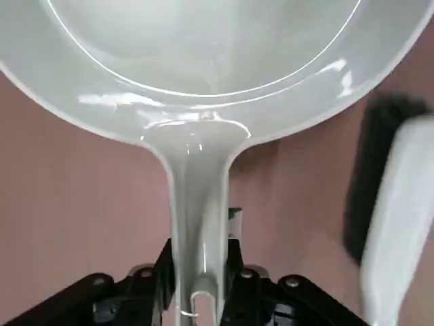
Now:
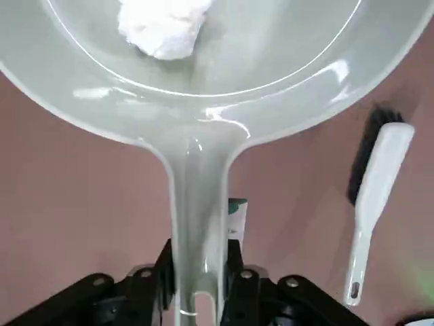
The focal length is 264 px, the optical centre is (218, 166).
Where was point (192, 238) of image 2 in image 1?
moved
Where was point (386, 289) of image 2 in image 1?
out of view
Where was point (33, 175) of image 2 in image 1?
out of view
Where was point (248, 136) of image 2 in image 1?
moved
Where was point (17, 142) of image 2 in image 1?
out of view
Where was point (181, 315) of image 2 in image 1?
moved
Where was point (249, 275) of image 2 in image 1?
on the gripper
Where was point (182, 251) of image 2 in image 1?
moved
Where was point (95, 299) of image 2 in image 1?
on the gripper
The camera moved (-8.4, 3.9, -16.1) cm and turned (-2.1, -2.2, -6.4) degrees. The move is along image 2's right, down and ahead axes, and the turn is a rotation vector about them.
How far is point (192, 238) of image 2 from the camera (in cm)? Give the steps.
Same point in image 1: it moved, so can't triangulate
Estimated depth ≈ 13.8 cm
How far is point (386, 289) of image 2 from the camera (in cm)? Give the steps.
Same point in image 1: out of view, so can't triangulate
Estimated depth ≈ 48.8 cm
